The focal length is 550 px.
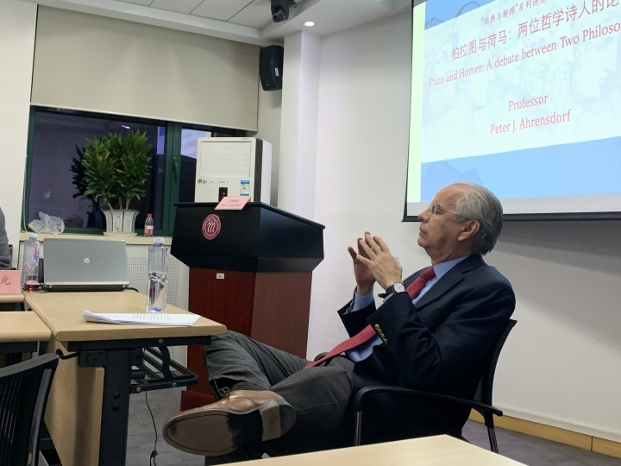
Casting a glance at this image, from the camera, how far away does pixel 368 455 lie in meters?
0.78

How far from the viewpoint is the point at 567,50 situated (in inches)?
102

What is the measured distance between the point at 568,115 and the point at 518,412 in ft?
5.21

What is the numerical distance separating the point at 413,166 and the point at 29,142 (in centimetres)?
275

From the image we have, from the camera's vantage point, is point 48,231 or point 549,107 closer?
point 549,107

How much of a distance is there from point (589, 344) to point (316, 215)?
2.13 metres

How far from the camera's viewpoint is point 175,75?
4.33 meters

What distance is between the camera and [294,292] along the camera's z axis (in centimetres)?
305

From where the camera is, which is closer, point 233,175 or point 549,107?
point 549,107

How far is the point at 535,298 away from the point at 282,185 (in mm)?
2023

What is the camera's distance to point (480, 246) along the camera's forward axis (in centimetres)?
175

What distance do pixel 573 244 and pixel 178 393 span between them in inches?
94.5

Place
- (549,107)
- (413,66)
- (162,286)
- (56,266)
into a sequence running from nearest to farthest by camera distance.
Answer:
(162,286)
(56,266)
(549,107)
(413,66)

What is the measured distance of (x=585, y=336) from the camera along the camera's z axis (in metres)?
2.80

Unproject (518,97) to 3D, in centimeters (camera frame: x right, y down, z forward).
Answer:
(103, -67, 279)

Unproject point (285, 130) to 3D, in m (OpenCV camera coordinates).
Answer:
(-0.20, -0.80, 4.28)

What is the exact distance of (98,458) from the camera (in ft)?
4.63

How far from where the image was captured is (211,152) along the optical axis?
398 centimetres

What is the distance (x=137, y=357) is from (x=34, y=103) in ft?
10.2

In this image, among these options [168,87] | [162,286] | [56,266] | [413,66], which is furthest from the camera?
[168,87]

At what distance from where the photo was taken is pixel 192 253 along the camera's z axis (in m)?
2.84

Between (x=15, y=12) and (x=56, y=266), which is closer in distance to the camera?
(x=56, y=266)

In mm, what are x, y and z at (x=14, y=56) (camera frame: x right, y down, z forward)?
(-2069, -1232, 3747)
